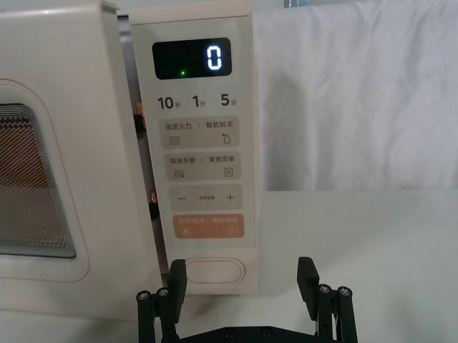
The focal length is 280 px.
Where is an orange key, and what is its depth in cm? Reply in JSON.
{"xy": [207, 226], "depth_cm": 23.5}
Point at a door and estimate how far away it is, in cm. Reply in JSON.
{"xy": [93, 143], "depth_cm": 16.2}
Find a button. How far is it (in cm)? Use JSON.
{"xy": [212, 271], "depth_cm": 25.2}
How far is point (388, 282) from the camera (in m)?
0.284
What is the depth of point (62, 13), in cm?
13.7
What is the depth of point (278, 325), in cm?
24.5
